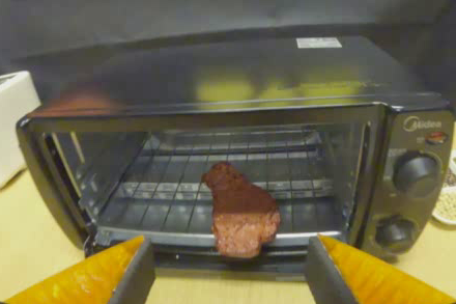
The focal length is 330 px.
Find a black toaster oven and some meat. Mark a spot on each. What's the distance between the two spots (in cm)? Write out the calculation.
Black toaster oven: at (306, 108), depth: about 21.0 cm
Meat: at (247, 217), depth: about 27.8 cm
Gap across the image: about 11.3 cm
Depth gap = 27.8 - 21.0 = 6.8 cm
Distance = sqrt(gap across the image^2 + depth gap^2) = sqrt(11.3^2 + 6.8^2) = 13.2 cm
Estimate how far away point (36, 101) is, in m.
0.556
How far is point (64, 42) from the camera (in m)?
0.601
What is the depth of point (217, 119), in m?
0.219
